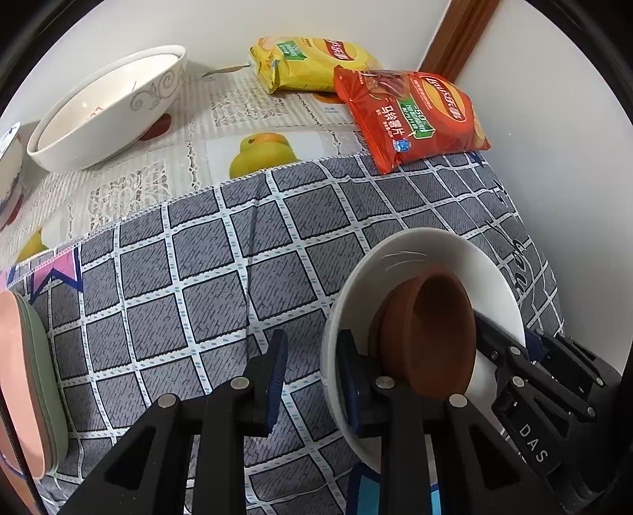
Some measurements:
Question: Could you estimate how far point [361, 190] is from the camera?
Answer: Around 178 millimetres.

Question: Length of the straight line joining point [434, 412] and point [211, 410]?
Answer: Around 71 millimetres.

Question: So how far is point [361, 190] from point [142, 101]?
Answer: Around 195 millimetres.

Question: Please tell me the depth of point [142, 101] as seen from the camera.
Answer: Around 117 millimetres.

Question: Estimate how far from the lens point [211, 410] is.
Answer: Around 61 millimetres.

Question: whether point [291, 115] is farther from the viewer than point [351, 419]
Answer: Yes.

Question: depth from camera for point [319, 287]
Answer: Around 148 millimetres.

